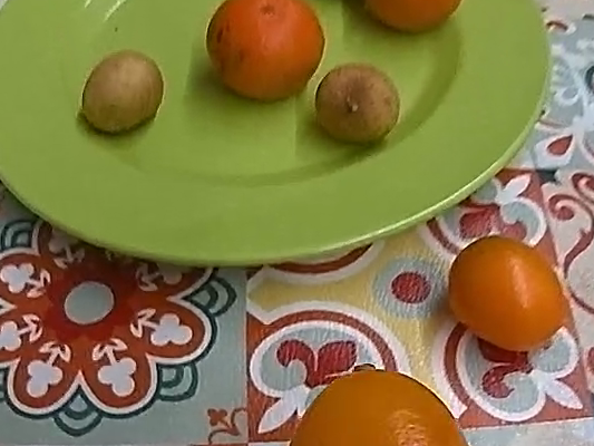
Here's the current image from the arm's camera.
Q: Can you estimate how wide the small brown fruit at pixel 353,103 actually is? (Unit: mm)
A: 27
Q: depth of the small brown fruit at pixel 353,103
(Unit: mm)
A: 210
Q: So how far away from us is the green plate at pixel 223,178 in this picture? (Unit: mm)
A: 217
